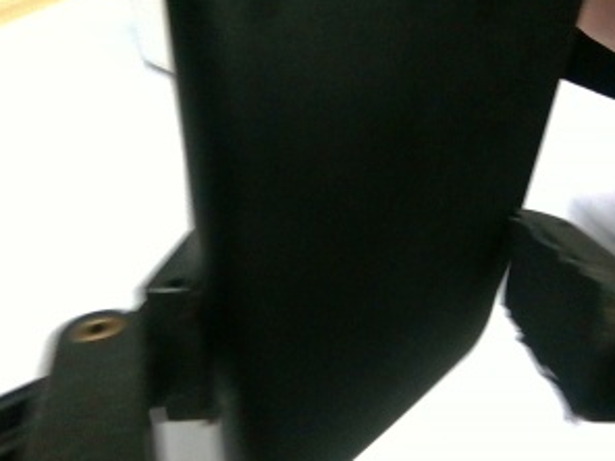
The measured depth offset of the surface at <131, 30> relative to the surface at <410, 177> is 30.5 cm.
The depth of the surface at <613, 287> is 6.8 cm.
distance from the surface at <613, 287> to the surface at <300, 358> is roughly 5.3 cm
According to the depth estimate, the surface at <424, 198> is 8.2 cm from the camera.
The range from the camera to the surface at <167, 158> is 29.0 cm.
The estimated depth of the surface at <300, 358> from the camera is 7.9 cm.
